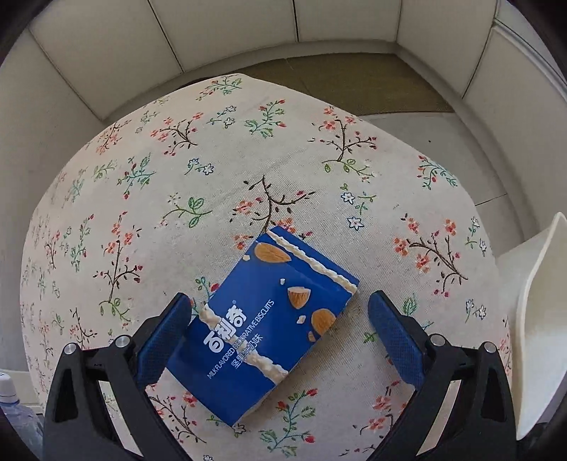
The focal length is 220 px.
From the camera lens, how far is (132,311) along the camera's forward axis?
119mm

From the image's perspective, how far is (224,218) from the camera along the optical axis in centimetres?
13.2

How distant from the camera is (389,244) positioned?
0.379 feet

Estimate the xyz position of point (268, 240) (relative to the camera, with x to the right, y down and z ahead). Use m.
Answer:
(-0.005, 0.003, 0.108)

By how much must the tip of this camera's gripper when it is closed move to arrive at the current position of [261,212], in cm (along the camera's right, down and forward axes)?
(-1.2, -5.0, 0.3)

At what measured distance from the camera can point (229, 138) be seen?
15.3cm

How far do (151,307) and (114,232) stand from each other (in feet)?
0.23

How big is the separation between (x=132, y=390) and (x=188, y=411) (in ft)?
0.28

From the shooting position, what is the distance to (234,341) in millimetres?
92

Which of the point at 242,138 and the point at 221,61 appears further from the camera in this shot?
the point at 221,61

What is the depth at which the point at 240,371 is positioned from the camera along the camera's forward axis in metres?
0.09

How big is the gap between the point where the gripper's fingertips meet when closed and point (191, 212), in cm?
7.8

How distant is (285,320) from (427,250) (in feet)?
0.31

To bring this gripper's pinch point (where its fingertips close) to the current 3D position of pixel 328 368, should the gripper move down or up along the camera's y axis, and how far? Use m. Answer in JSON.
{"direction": "down", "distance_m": 0.034}

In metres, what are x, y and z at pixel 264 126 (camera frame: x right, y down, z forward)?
(-0.012, -0.085, 0.156)

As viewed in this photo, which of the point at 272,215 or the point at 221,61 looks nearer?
the point at 272,215

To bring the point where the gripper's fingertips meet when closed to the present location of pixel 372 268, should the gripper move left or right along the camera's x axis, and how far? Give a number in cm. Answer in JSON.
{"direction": "right", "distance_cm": 5.1}

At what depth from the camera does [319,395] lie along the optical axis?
0.09 metres

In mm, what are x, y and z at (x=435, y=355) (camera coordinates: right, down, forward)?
(57, 44, 55)

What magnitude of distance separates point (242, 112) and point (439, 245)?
17.9 cm

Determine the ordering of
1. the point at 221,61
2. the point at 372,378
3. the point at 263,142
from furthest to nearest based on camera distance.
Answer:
the point at 221,61
the point at 263,142
the point at 372,378

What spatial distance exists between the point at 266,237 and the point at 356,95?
60.8 cm

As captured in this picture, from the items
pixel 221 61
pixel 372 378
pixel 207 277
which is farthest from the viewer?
pixel 221 61

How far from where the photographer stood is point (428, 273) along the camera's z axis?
10.7 cm

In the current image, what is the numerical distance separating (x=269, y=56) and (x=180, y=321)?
0.83m

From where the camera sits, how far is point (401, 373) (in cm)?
6.6

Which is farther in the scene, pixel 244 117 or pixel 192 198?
pixel 244 117
